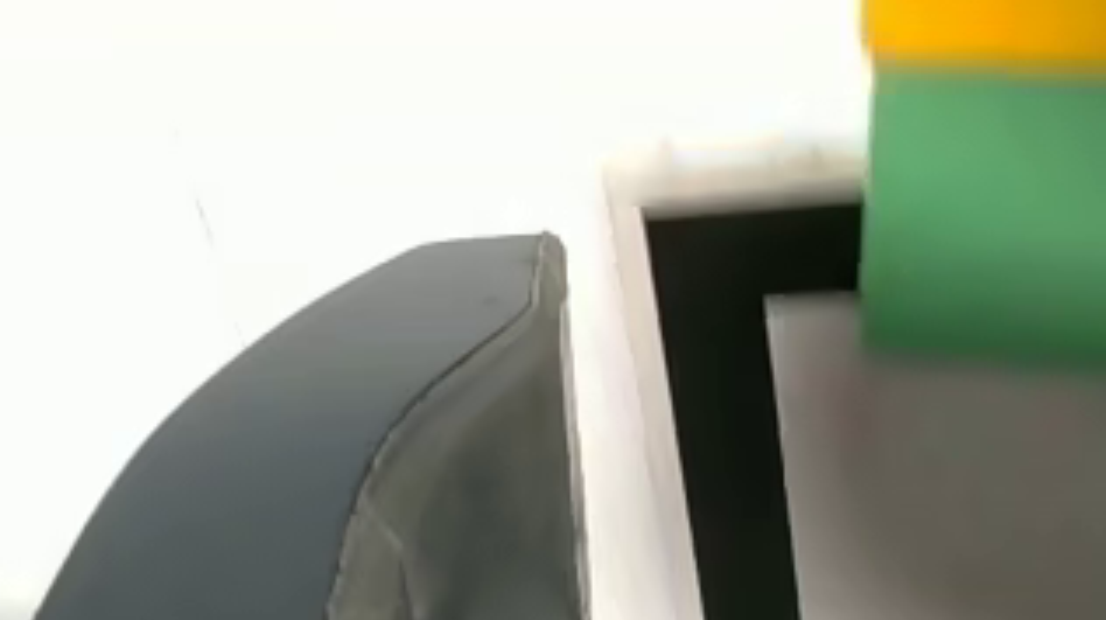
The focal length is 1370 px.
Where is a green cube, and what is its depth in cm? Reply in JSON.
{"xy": [1030, 201], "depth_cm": 16.7}
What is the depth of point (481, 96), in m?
0.22
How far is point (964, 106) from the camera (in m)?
0.17
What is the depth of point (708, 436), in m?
0.24
